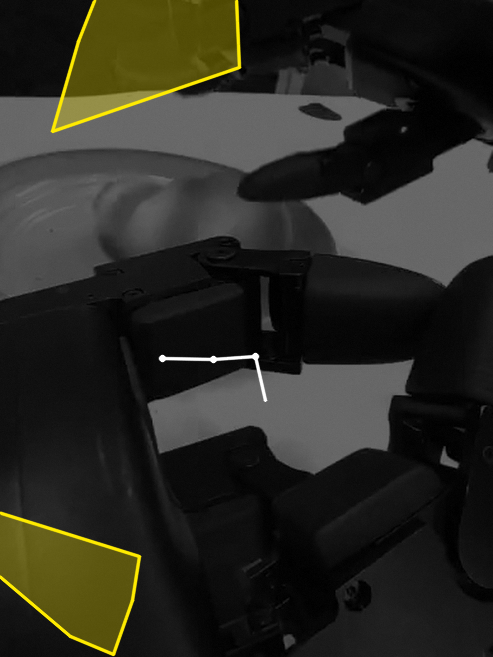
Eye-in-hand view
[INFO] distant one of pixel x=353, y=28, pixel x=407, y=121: pixel x=407, y=121
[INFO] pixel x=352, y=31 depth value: 17 centimetres
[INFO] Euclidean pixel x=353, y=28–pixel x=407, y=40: 2 centimetres
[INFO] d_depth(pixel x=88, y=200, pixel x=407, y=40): 13 centimetres
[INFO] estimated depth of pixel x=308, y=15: 17 centimetres
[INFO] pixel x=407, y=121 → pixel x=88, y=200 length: 19 centimetres
